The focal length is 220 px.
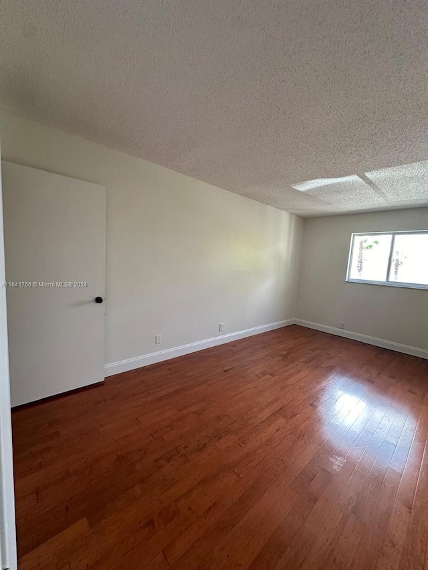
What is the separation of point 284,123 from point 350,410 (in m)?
2.72

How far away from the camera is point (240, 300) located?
4.01m

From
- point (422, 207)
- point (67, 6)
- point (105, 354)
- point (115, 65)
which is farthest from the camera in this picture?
point (422, 207)

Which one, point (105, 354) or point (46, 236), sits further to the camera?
point (105, 354)

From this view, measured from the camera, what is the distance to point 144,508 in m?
1.24

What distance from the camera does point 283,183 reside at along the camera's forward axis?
301 cm

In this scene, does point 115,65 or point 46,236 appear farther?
point 46,236

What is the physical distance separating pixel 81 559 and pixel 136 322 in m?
1.92

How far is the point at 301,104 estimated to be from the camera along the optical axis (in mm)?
1521

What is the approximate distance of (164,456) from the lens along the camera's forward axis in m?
1.58

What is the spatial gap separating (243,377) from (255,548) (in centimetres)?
166

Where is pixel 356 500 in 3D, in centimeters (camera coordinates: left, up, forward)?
(-88, -134, 137)

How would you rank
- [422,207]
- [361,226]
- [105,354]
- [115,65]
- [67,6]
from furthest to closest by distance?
[361,226] > [422,207] > [105,354] > [115,65] > [67,6]

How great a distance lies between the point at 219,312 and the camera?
369cm

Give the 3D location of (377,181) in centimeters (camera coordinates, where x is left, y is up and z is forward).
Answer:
(-203, 129, 274)

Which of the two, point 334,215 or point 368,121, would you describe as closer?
point 368,121

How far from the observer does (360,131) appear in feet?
5.85

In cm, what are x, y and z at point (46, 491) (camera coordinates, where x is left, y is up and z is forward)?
(99, -122, 130)

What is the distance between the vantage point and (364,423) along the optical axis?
2.06 metres

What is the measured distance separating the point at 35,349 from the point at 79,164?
181 centimetres

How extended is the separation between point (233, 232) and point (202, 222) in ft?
2.24

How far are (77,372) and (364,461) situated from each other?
2.64 m

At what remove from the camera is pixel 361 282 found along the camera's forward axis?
14.2 feet
